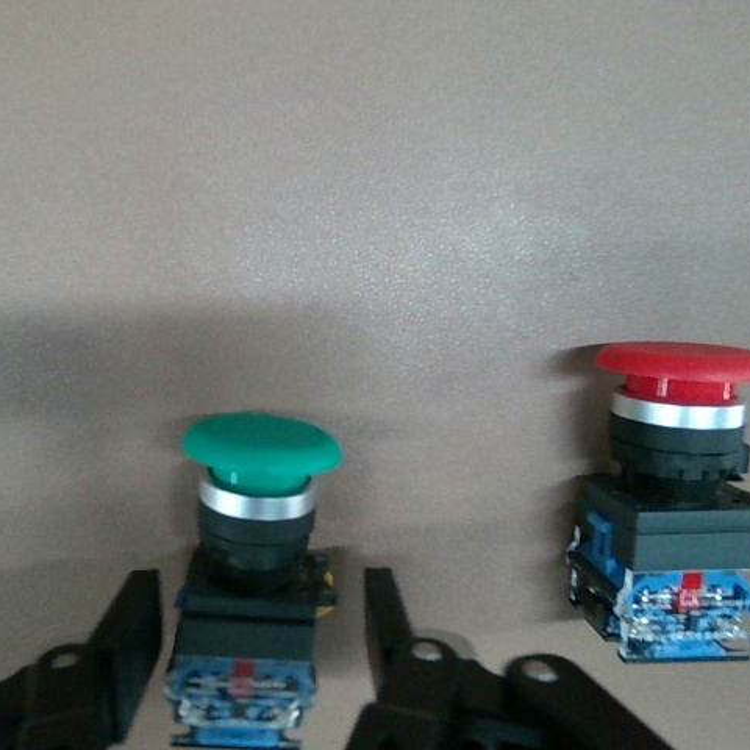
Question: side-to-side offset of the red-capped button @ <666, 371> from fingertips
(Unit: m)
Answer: right 0.096 metres

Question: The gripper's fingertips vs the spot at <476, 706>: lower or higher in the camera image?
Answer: higher

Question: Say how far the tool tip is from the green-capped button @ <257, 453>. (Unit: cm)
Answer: 5.0 centimetres

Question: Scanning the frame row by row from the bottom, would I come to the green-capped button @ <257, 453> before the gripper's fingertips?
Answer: no

